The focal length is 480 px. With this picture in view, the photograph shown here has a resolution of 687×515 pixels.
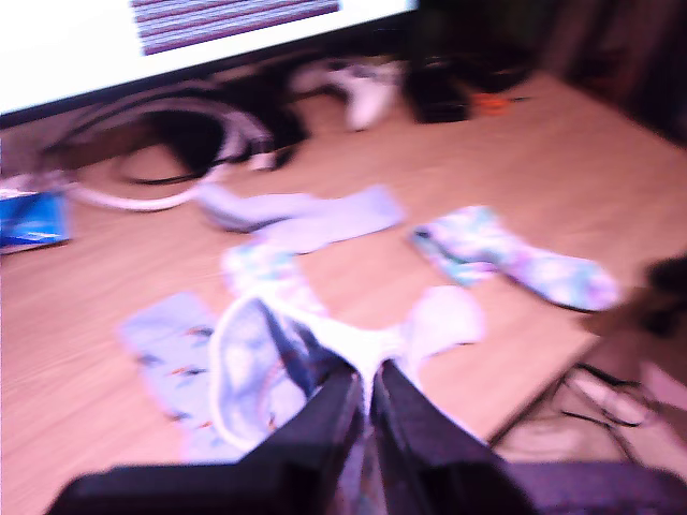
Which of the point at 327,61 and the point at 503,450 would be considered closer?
the point at 503,450

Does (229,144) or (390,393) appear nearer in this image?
(390,393)

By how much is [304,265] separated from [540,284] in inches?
9.96

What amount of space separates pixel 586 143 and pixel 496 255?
338mm

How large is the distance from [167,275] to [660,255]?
57.2cm

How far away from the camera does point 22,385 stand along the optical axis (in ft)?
1.391

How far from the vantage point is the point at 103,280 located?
50.3cm

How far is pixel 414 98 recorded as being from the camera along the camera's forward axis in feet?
2.408

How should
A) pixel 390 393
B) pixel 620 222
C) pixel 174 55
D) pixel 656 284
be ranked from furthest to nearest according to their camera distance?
pixel 620 222 > pixel 174 55 > pixel 656 284 > pixel 390 393

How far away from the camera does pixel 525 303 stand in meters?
0.527

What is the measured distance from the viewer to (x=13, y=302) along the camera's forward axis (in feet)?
1.570

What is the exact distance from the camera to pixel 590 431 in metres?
0.438

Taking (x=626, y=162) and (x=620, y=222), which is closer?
(x=620, y=222)

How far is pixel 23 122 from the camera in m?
0.494

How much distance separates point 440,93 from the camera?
74.7cm

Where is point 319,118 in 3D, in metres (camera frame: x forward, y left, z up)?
(0.725, 0.047, 0.216)

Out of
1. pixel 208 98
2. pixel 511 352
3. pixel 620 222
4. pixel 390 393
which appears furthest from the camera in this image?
pixel 208 98

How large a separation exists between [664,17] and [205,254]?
72.0 cm

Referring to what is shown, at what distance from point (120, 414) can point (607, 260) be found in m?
0.541

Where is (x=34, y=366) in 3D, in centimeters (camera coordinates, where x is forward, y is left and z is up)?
(43.6, 28.3, -9.2)

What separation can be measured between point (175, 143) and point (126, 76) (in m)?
0.122

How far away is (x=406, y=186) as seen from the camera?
63.9 cm

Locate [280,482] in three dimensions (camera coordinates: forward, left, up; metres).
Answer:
(0.056, 0.008, -0.025)
